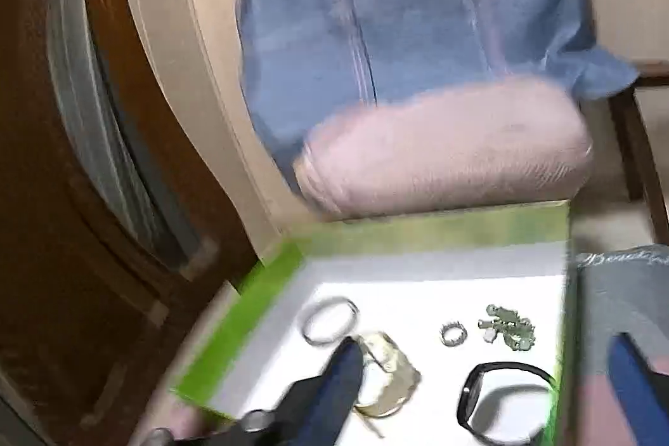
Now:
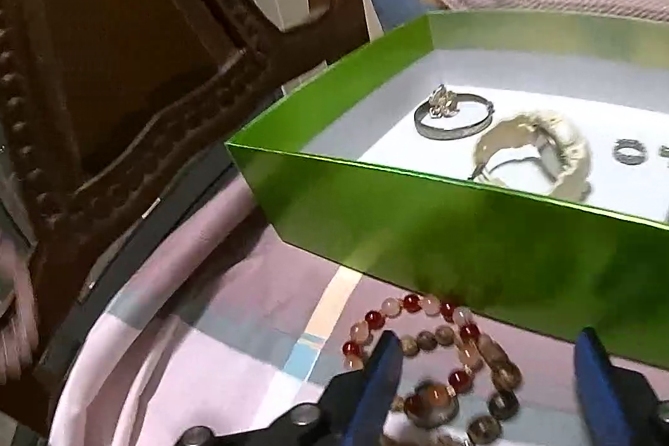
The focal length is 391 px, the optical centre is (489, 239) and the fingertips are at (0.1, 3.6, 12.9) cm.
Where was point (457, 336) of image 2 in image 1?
out of view
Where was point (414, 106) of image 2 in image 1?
[301, 312]
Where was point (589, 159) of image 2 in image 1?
[405, 365]
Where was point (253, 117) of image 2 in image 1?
[183, 353]
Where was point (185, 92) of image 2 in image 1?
[131, 344]
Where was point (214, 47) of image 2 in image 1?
[138, 301]
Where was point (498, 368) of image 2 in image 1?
out of view
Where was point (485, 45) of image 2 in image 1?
[343, 252]
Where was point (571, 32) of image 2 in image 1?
[397, 236]
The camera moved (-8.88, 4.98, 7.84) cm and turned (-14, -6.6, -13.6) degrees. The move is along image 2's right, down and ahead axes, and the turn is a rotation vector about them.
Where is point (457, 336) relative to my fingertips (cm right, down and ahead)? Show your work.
Same point in image 1: out of view, so can't triangulate
Depth by eye ≈ 15.6 cm
Right of the camera = (x - centre x) × depth / focal length = (457 - 489) × 15.6 / 391 = -1.3 cm
Down from the camera = (y - centre y) × depth / focal length = (336 - 239) × 15.6 / 391 = 3.9 cm
Offset = (right, down, depth) - fingertips = (-1.3, 3.9, 15.6) - (0.1, 3.6, 12.9) = (-1.4, 0.3, 2.7) cm
Between the fingers? no
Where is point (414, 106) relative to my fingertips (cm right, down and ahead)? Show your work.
Same point in image 1: (301, 312)
Lens distortion: too large to triangulate
Depth by eye ≈ 30.0 cm
Right of the camera ≈ -6.1 cm
Down from the camera ≈ -10.8 cm
Offset = (right, down, depth) - fingertips = (-6.1, -10.8, 30.0) - (0.1, 3.6, 12.9) = (-6.2, -14.4, 17.1) cm
Between the fingers? no
